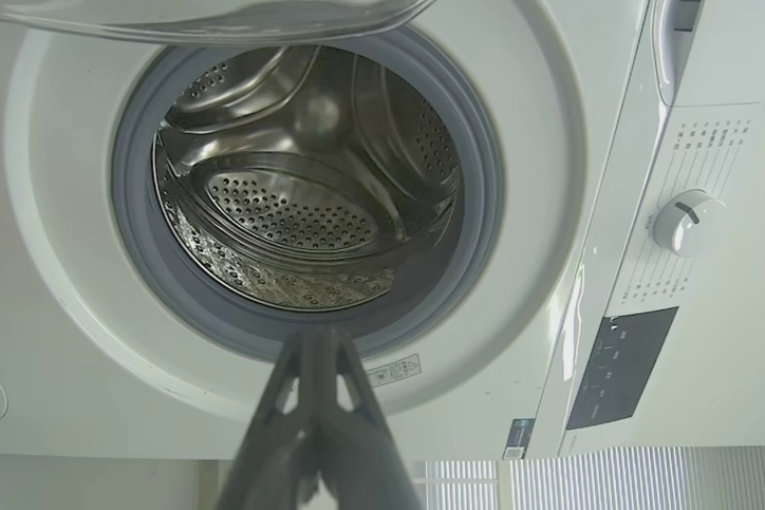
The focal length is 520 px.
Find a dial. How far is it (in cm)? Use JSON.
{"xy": [688, 224], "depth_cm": 44.1}
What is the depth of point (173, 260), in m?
0.513
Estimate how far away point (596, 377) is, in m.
0.556
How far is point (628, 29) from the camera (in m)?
0.365
